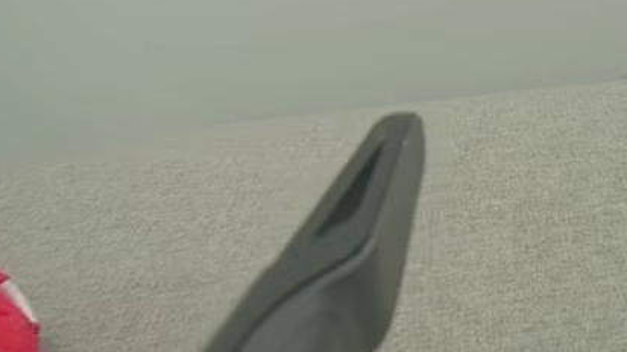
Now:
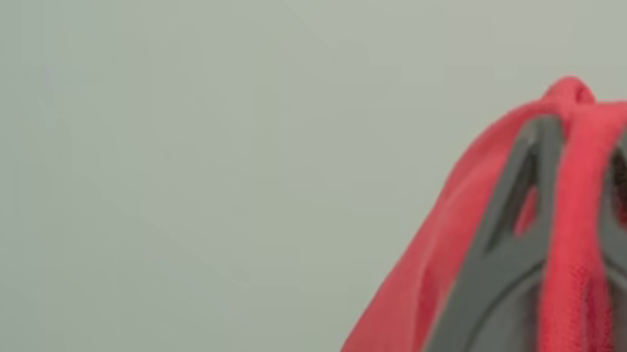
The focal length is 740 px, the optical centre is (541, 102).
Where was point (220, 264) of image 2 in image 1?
out of view
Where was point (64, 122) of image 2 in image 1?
out of view
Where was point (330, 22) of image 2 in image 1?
out of view
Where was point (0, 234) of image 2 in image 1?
out of view
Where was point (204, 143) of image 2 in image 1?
out of view
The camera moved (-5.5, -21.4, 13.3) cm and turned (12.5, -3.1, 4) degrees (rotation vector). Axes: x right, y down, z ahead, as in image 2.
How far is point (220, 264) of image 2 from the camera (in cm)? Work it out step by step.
Same point in image 1: out of view, so can't triangulate
Depth ~ 51.4 cm
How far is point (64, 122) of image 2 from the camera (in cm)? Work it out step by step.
Same point in image 1: out of view, so can't triangulate
Depth ~ 48.2 cm
